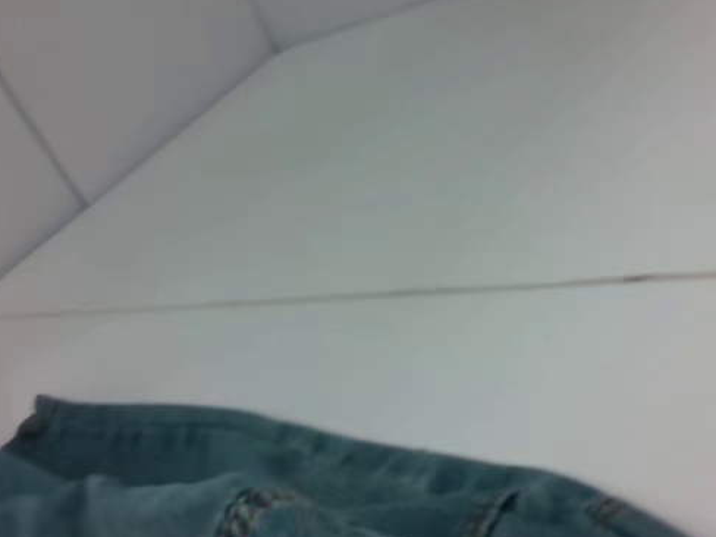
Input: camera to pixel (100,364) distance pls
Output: 638 mm.
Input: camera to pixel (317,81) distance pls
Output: 1025 mm.
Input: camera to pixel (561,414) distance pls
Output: 363 mm.
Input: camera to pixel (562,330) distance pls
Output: 410 mm.
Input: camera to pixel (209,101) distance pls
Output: 1155 mm.
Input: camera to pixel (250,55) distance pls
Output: 1206 mm.
